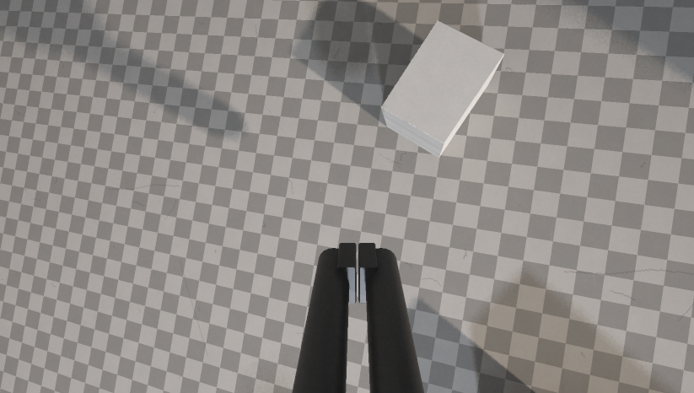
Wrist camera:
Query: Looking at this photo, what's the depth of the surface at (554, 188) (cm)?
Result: 16.1 centimetres.
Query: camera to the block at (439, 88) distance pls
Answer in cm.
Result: 14.3 centimetres.
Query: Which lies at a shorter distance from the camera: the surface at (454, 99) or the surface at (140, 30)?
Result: The surface at (454, 99).
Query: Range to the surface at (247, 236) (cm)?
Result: 19.6 centimetres.
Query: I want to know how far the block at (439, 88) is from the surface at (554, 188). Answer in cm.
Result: 8.0 centimetres.
